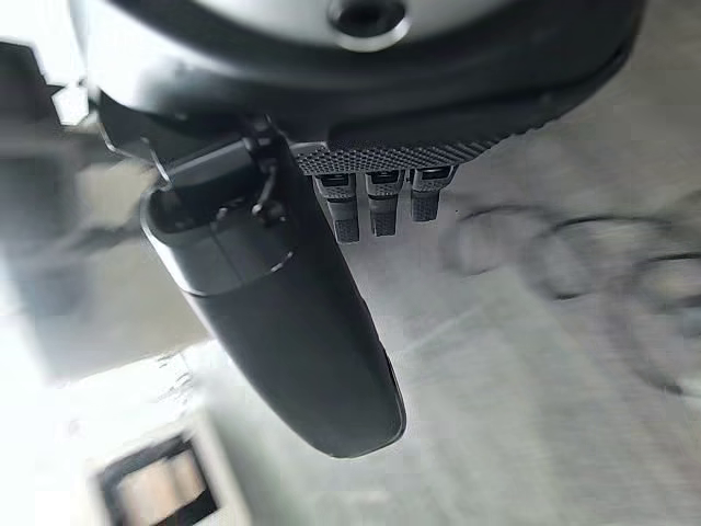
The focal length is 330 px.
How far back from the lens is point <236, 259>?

Close to 2 inches.

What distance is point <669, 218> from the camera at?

It's 17 inches away.

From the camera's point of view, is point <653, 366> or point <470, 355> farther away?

That's point <470, 355>.

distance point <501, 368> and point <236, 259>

Just about 27 inches.

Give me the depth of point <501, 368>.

Estimated at 25 inches.

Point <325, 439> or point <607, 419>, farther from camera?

Farther: point <607, 419>

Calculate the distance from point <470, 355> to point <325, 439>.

Around 26 inches.

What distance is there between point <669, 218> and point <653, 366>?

Just about 8 inches.

